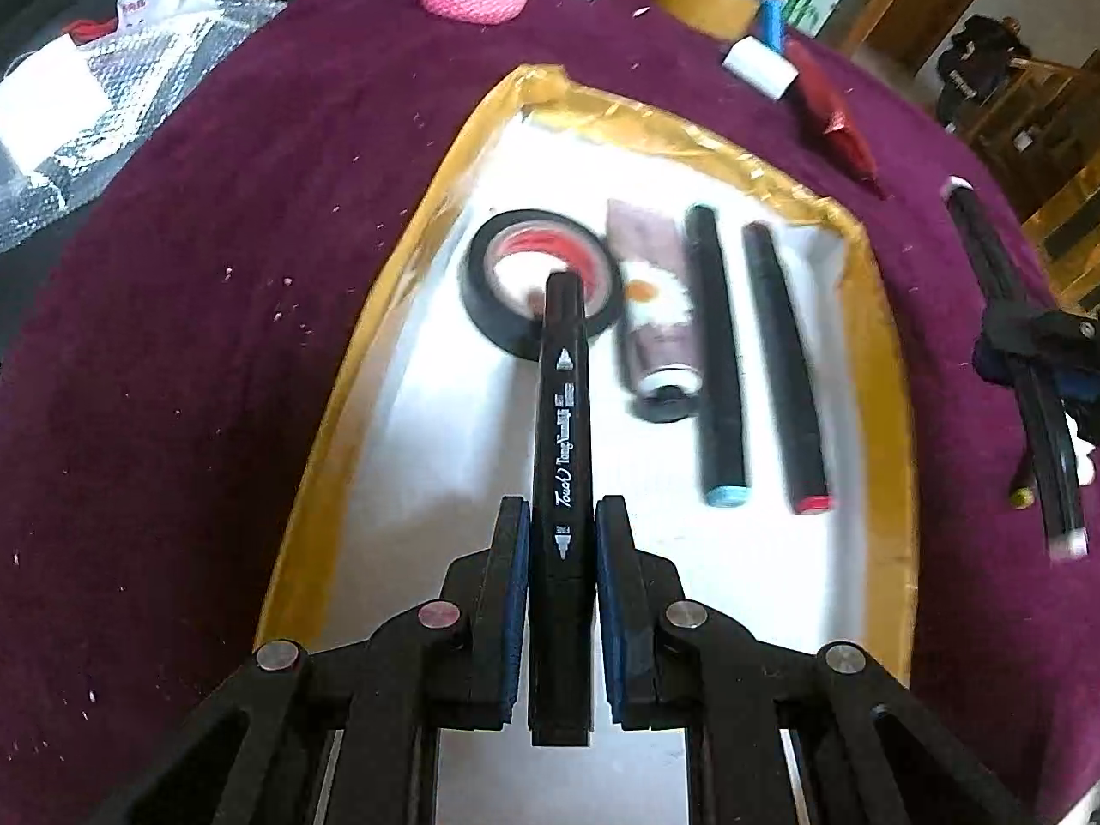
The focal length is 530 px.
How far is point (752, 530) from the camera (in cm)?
17.8
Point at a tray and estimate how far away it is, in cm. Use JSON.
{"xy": [349, 418], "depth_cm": 12.6}
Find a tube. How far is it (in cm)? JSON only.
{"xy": [654, 306], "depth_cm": 19.3}
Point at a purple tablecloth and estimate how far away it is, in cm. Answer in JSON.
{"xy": [210, 280], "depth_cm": 16.4}
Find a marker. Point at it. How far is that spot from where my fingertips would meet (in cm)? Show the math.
Where the fingertips would meet: pixel (555, 517), depth ~ 13.1 cm
Marker: pixel (561, 486), depth ~ 11.8 cm
Forward = object depth - fingertip depth = 11.8 - 13.1 = -1.3 cm
Right of the fingertips ~ 0.1 cm
Down from the fingertips ~ -1.0 cm
Straight-line distance = sqrt(forward**2 + right**2 + down**2) = sqrt((-1.3)**2 + 0.1**2 + (-1.0)**2) = 1.6 cm
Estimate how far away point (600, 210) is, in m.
0.224
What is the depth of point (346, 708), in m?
0.062
